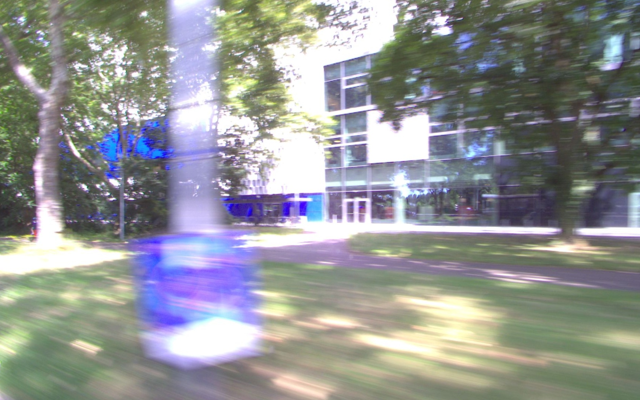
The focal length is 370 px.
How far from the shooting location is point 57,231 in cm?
1267

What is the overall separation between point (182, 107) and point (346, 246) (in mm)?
15012

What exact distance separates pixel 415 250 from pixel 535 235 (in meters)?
10.2

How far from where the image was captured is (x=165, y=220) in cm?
2956

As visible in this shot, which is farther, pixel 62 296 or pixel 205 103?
pixel 62 296

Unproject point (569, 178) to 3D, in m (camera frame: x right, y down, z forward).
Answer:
(10.80, -0.90, 15.83)

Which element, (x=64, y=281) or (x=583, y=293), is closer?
(x=583, y=293)

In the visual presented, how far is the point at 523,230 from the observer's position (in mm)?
23723

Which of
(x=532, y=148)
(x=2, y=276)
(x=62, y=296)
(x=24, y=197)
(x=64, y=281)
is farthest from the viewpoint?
(x=24, y=197)

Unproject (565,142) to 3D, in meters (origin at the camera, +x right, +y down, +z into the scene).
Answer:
(10.43, -2.32, 15.57)

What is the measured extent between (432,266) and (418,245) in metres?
7.01

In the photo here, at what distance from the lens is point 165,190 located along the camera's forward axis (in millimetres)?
24102

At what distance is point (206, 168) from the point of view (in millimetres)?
2728

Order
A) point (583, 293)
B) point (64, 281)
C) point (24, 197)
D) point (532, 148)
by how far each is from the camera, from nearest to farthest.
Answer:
point (583, 293), point (64, 281), point (532, 148), point (24, 197)

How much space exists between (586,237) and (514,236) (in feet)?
11.4

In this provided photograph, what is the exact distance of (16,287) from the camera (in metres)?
6.59

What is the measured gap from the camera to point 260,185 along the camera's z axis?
134ft

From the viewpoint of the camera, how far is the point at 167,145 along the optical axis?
78.5 ft

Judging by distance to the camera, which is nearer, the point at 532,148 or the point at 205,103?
the point at 205,103

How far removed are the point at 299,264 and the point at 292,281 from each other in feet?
10.2

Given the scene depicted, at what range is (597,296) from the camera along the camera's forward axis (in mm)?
5669

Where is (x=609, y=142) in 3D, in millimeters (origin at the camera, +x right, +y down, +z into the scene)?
(12951, -2471, 16368)

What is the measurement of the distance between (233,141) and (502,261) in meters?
19.4
